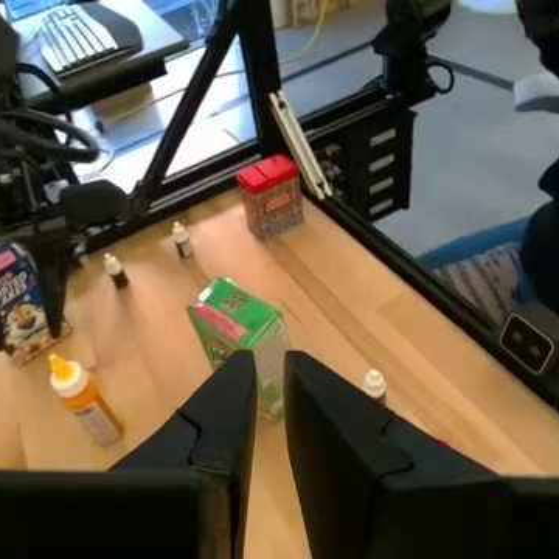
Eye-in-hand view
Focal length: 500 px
Robot, how far forward along the tool axis is the green carton seen at (236, 323) from your fingertips? Measure in cm. -> 25.2 cm.
